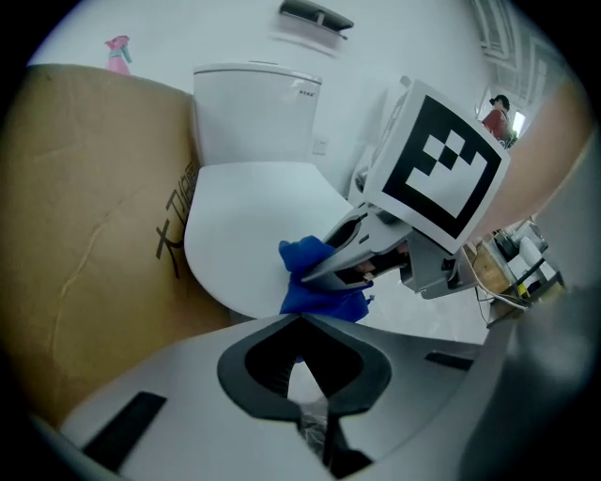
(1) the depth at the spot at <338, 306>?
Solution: 14.5 cm from the camera.
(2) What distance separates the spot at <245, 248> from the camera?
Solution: Roughly 21.2 cm from the viewpoint.
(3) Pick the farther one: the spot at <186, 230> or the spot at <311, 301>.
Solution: I think the spot at <186, 230>.
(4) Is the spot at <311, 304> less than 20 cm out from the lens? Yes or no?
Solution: yes
